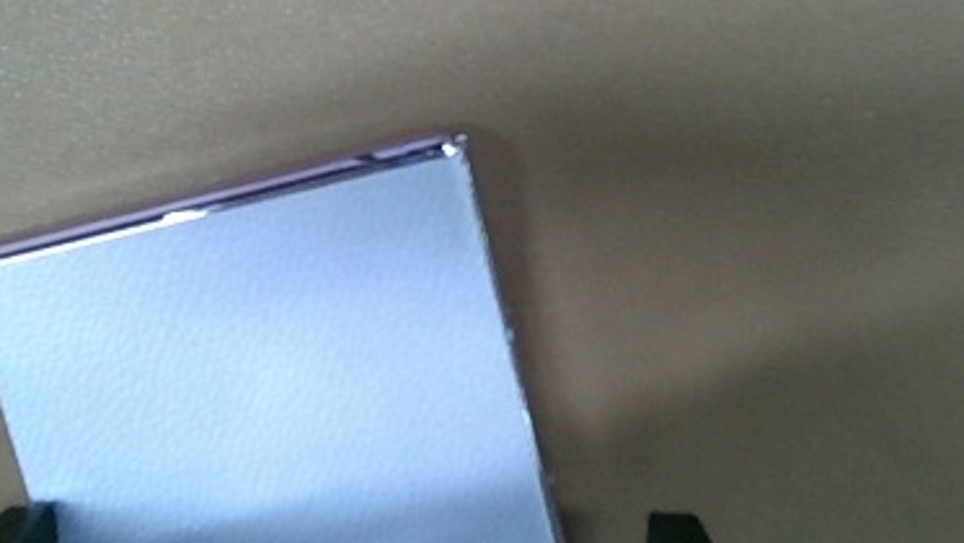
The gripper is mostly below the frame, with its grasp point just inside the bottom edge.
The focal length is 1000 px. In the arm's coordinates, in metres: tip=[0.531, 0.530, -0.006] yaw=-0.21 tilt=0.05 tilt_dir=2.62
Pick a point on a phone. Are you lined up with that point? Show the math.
Phone: pixel (280, 456)
Spot straight below the gripper: (361, 538)
Gap right in the image ≈ -0.010 m
Gap up in the image ≈ 0.020 m
Image right, in the arm's axes = (cos(yaw), sin(yaw)) = (cos(-0.21), sin(-0.21)) = (0.978, -0.208)
Image up, in the arm's axes = (-sin(yaw), cos(yaw)) = (0.208, 0.978)
Move = gap right · image right + gap up · image up = -0.010 · (0.978, -0.208) + 0.020 · (0.208, 0.978) = (-0.006, 0.022) m
Target = tip + move = (0.531, 0.530) + (-0.006, 0.022) = (0.525, 0.552) m
Length of the move = √((-0.006)² + 0.022²) = 0.023 m
Lined up (within 0.02 m)? 0.023 ≥ 0.02, so no
